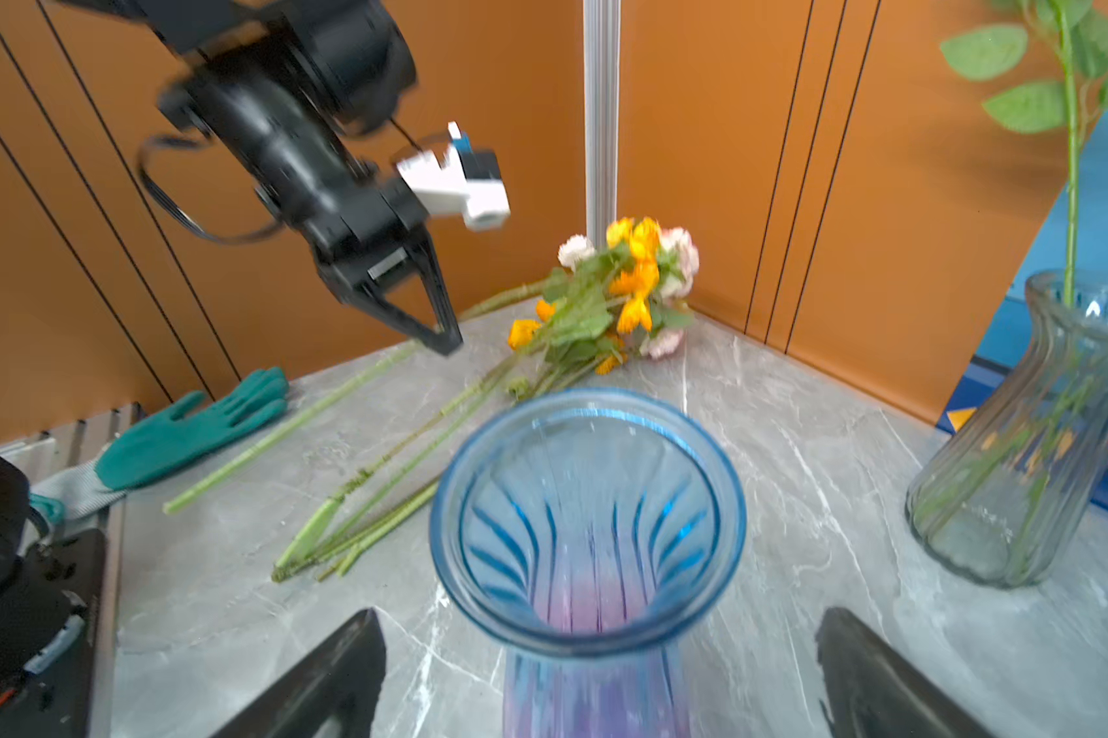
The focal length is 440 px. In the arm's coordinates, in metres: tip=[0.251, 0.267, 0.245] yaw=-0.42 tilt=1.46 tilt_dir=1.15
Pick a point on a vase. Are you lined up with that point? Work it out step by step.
Vase: at (543, 482)
Going straight down, the gripper lands at: (604, 672)
Error right in the picture: about -0.025 m
Error up in the picture: about 0.078 m
Picture right, in the arm's axes = (cos(yaw), sin(yaw)) = (cos(-0.42), sin(-0.42)) = (0.913, -0.408)
Picture up, in the arm's axes = (-sin(yaw), cos(yaw)) = (0.408, 0.913)
Move = error right * picture right + error up * picture up = -0.025 * (0.913, -0.408) + 0.078 * (0.408, 0.913) = (0.009, 0.081) m
New position = tip + move = (0.251, 0.267) + (0.009, 0.081) = (0.260, 0.348) m
Length of the move = sqrt(0.009^2 + 0.081^2) = 0.081 m
Lined up (within 0.02 m)? 0.081 >= 0.02, so no
